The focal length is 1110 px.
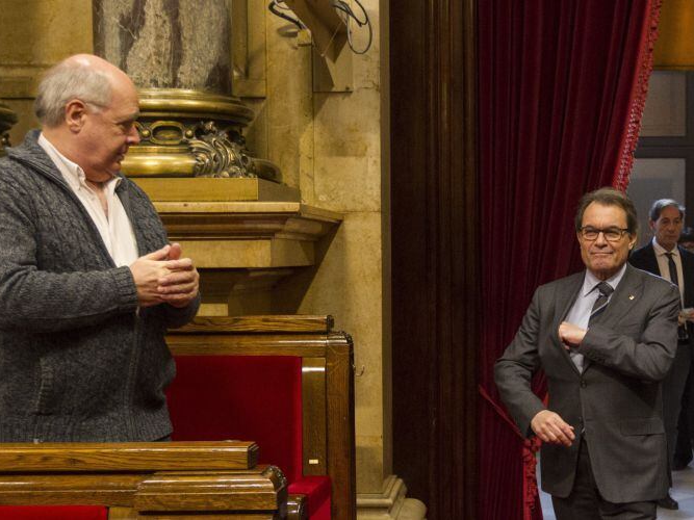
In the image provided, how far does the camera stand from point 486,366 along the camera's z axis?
468cm

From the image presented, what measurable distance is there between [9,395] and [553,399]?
185 centimetres

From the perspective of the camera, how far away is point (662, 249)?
6493 millimetres

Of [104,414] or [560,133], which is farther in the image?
[560,133]

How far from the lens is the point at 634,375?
11.1 feet

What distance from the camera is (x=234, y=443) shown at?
195cm

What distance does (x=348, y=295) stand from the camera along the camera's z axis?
160 inches

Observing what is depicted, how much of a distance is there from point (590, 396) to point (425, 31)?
6.15 ft

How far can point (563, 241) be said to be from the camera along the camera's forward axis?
15.2 feet

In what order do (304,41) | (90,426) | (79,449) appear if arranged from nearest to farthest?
(79,449) → (90,426) → (304,41)

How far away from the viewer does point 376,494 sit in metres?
4.09

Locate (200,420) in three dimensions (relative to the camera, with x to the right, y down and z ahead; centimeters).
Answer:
(-42, 46, 321)

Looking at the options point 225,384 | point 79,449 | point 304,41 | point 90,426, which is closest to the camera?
point 79,449

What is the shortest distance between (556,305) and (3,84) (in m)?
2.26

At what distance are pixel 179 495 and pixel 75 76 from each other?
1.09 m

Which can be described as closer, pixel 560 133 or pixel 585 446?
pixel 585 446

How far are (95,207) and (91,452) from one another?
2.30 feet

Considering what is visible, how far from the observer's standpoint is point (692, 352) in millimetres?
7130

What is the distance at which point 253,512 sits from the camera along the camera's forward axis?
71.6 inches

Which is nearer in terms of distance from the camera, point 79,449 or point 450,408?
point 79,449

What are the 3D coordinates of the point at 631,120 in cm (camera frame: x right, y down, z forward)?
(118, -58, 460)

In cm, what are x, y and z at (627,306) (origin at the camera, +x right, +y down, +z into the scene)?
(89, 15, 353)

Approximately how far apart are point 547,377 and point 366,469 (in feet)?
2.76
